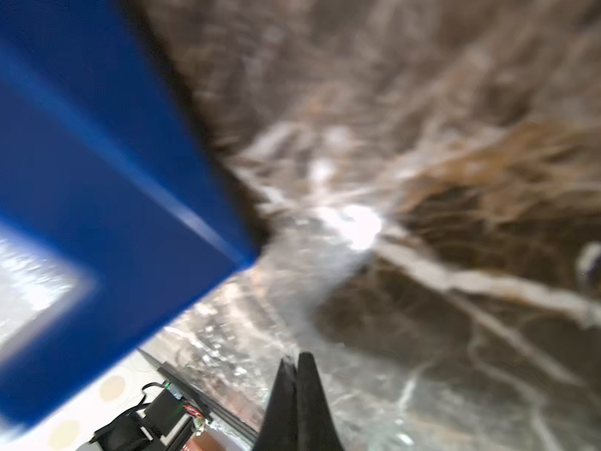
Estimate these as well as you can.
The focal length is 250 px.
What's nearer the camera in this picture, pixel 529,416 or pixel 466,61? pixel 466,61
Identify whichever of pixel 360,433 and pixel 518,302 lies farther from the camera. pixel 360,433
Order pixel 361,427 and pixel 476,380 by distance to the camera: which is closest? pixel 476,380
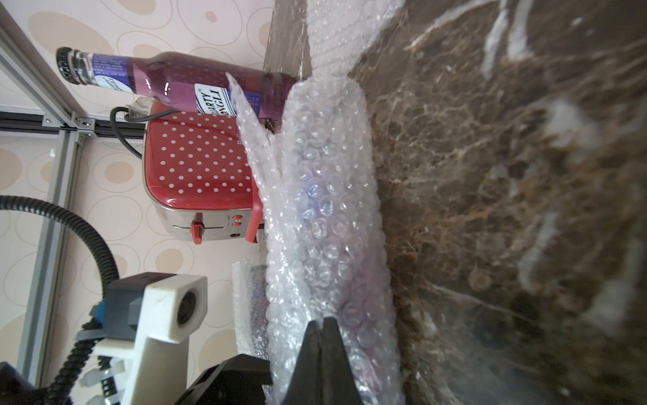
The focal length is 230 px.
What's nearer the camera in this picture, pixel 389,249 or pixel 573,113? pixel 573,113
Identify whichever of pixel 121,48 and pixel 577,155 lies farther from the camera. pixel 121,48
